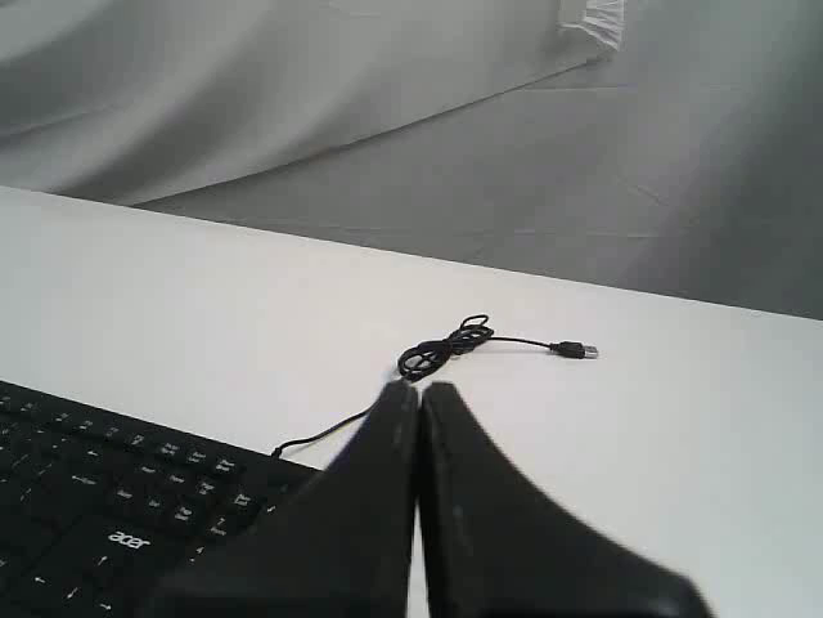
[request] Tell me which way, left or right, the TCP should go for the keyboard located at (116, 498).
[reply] left
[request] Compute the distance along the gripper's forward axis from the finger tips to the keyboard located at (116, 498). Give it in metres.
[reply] approximately 0.188 m
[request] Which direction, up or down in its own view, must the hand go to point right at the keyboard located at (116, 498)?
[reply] down
